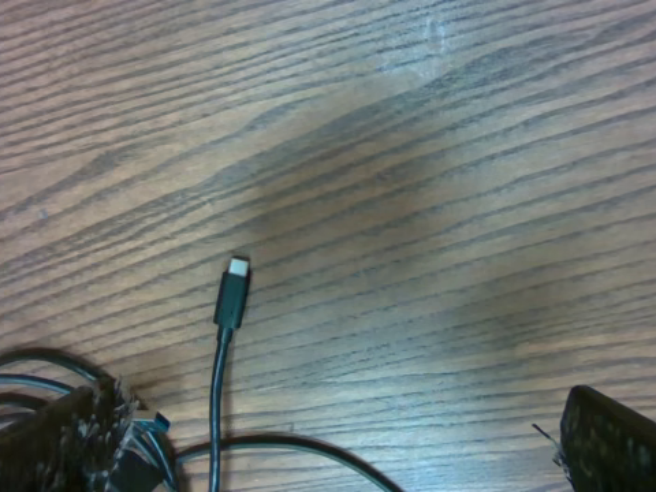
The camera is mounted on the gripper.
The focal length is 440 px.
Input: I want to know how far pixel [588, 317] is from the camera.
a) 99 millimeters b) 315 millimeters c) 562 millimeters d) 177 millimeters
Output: d)
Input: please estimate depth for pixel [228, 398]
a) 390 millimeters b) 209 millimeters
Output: b)
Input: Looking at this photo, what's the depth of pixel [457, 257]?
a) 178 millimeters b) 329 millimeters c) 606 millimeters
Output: a)
